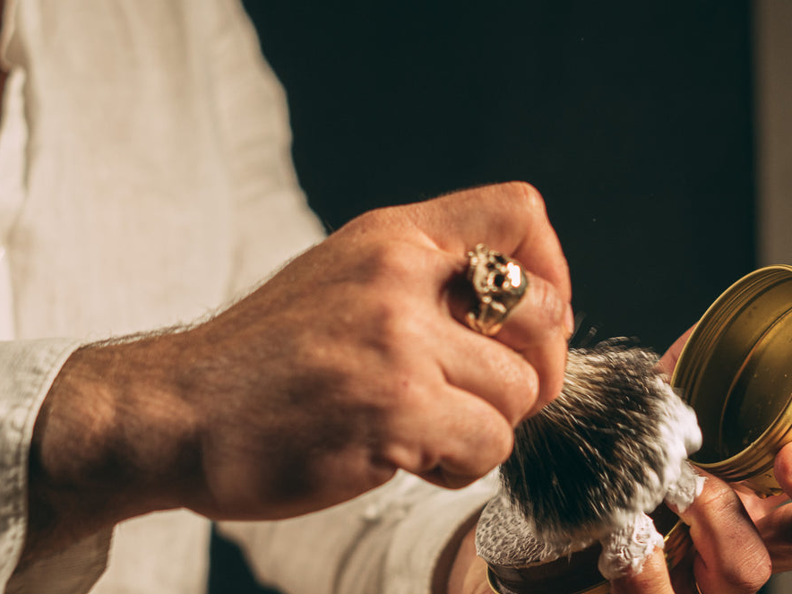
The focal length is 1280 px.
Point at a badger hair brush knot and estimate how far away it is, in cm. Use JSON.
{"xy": [595, 465], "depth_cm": 45.5}
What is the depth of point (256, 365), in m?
0.40
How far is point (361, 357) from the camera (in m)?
0.39
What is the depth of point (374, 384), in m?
0.39
